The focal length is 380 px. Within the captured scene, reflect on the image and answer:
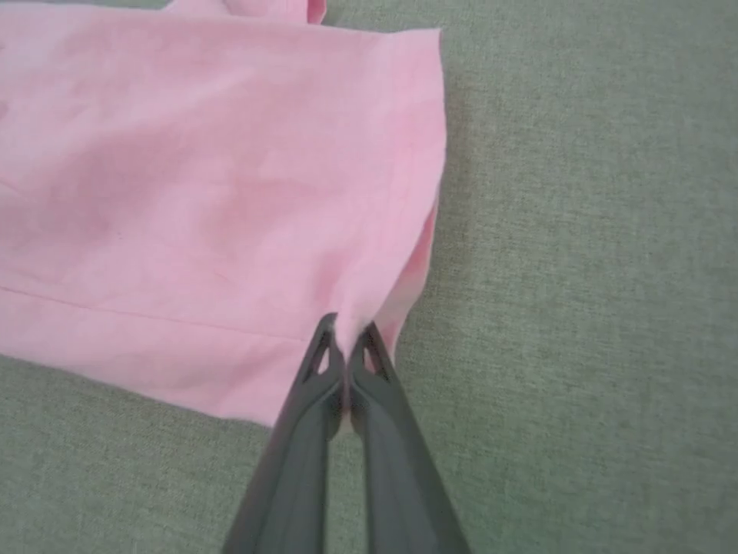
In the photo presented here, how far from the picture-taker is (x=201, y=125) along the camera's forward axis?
14.4 centimetres

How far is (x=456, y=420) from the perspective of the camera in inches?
5.03

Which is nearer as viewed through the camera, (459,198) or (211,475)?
(211,475)

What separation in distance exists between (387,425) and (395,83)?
0.133m

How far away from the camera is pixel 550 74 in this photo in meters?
0.177

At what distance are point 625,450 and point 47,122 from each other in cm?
24.8

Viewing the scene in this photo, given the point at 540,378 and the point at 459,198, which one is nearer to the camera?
the point at 540,378

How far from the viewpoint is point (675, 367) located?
0.130 metres

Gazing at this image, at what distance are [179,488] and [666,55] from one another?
28.3cm

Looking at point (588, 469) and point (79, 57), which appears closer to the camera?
point (588, 469)

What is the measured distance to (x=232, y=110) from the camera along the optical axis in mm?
146

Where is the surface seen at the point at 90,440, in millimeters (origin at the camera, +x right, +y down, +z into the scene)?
(-105, 62, 135)

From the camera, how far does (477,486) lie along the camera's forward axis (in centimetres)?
12.3

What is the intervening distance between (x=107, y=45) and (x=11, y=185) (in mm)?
70

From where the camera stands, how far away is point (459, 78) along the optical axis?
17.7 centimetres

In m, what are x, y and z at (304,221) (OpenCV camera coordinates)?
(-0.025, -0.021, 0.140)

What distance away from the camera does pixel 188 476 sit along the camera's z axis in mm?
129

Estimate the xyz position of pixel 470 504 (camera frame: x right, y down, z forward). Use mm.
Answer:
(32, 72, 122)

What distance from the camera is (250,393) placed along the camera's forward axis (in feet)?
0.397

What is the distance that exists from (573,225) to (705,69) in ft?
0.387

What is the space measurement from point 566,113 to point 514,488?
0.494 ft
